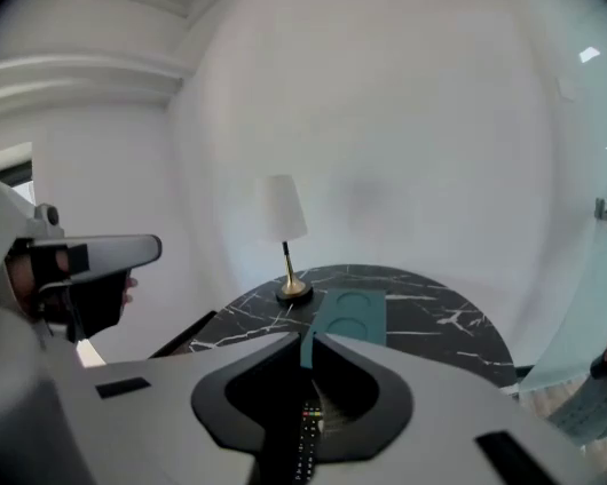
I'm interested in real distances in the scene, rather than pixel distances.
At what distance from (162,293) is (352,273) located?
4.947 ft

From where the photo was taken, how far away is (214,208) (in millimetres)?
1073

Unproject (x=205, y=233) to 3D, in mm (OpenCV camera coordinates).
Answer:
(-742, -69, 1223)

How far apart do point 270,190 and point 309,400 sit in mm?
463

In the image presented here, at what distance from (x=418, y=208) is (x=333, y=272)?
1.312ft

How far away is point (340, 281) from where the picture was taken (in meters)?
0.60

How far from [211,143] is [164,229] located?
819mm

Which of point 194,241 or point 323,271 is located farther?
point 194,241

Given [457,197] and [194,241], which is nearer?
[457,197]

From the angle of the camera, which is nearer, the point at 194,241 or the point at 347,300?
the point at 347,300

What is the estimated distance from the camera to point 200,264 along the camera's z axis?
1434mm

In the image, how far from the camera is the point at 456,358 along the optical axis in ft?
0.74

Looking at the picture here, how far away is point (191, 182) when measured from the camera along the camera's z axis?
1128 millimetres

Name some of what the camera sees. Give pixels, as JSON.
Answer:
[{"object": "remote", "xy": [301, 445]}]

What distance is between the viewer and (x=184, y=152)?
3.545ft

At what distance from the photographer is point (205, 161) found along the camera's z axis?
0.99 metres

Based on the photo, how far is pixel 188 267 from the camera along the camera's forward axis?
1396 mm

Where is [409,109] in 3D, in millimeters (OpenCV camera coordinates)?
(347, -451, 440)
